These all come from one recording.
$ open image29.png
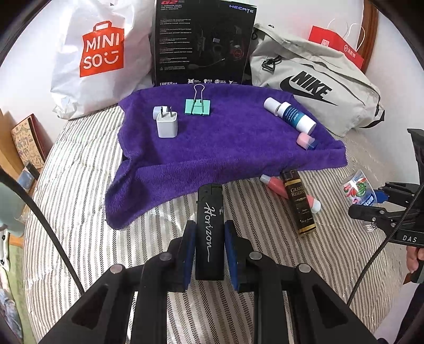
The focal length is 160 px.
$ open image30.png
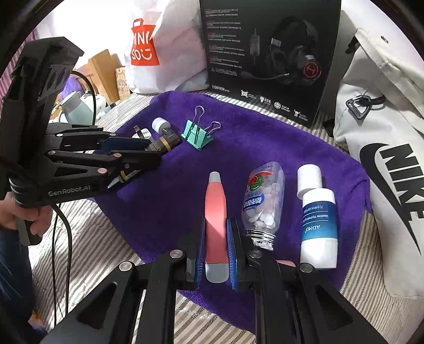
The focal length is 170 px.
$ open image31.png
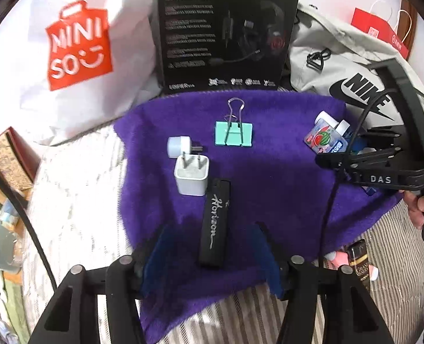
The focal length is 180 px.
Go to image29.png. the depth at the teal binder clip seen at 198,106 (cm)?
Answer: 25.0 cm.
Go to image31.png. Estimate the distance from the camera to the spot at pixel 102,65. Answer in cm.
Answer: 14.2 cm.
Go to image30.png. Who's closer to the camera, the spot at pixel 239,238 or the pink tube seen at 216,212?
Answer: The spot at pixel 239,238.
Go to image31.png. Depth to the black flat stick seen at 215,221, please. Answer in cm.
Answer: 13.8 cm.
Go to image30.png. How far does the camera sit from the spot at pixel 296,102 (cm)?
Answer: 21.4 cm.
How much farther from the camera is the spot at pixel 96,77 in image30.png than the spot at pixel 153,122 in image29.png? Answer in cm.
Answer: 34.5 cm.
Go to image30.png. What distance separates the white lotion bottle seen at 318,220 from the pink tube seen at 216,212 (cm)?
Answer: 8.9 cm.
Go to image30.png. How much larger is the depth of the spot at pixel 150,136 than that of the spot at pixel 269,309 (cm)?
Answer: 16.7 cm.
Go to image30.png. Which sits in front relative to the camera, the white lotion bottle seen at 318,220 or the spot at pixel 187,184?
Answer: The white lotion bottle seen at 318,220.
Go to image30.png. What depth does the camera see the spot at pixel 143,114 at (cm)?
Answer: 24.4 cm.
